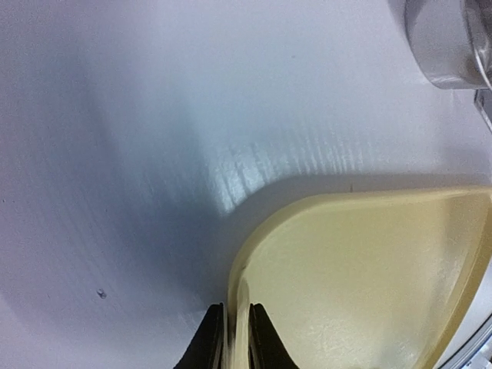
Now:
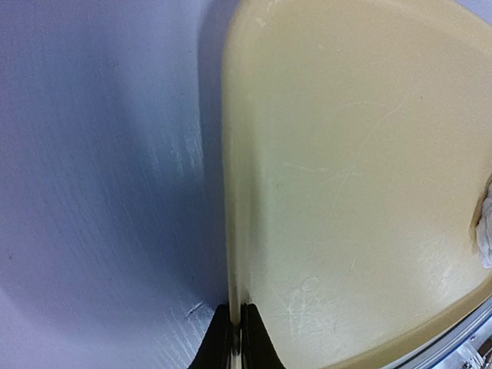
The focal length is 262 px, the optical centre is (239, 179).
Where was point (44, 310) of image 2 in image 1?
out of view
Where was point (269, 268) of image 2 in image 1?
out of view
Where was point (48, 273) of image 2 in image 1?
out of view
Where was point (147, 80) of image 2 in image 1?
[182, 331]
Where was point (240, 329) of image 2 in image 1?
on the gripper
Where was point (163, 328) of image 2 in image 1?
out of view
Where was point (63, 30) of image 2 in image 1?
[120, 311]
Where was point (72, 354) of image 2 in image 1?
out of view
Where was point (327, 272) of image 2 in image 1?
out of view
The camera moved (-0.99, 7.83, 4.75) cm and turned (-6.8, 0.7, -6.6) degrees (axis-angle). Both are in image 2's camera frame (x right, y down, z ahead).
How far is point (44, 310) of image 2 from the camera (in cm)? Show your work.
Same point in image 1: out of view, so can't triangulate
Depth by eye ≈ 8.1 cm
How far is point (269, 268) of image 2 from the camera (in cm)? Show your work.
Same point in image 1: out of view, so can't triangulate
Depth by eye ≈ 9.0 cm
